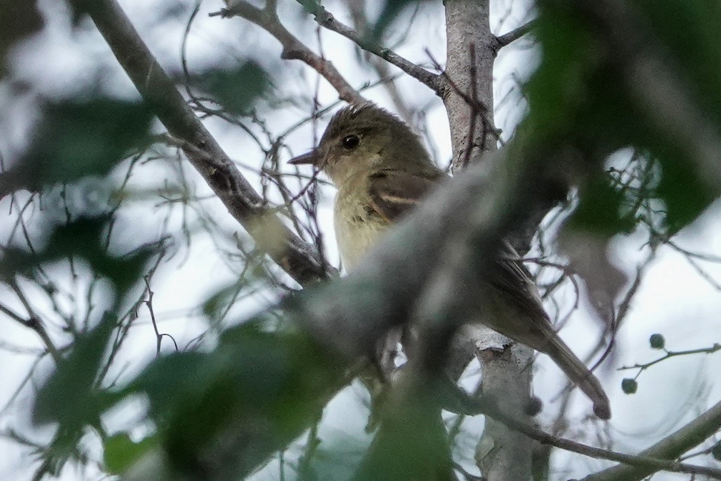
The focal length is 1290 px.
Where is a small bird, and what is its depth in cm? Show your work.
Pixel: (401, 184)
Edge pixels: (325, 128), (609, 407)
Apparent size = sqrt((609 - 325)^2 + (407 - 128)^2) = 398 px
True size: about 13.0 cm
Depth = focal length * true size / apparent size = 1290 * 13.0 / 398 = 42.1 cm
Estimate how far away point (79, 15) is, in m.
0.199
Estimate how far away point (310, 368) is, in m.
0.183
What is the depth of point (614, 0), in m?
0.175
